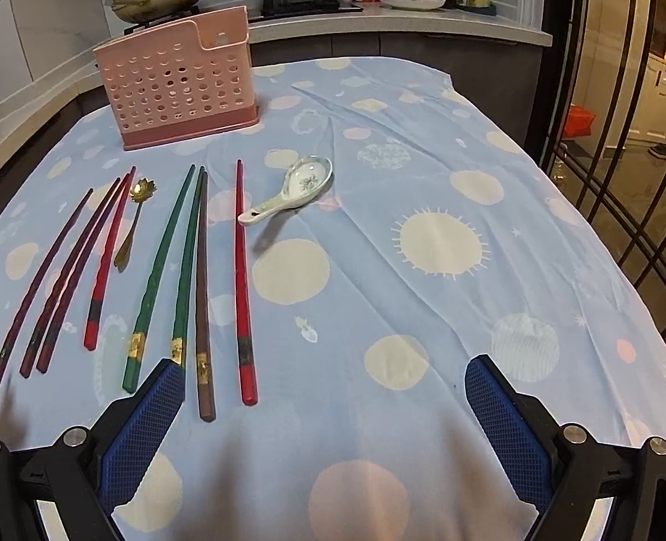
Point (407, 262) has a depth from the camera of 9 in.
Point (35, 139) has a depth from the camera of 20 in.
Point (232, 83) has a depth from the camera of 14 in.
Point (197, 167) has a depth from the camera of 13 in.
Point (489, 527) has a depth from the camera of 5 in.
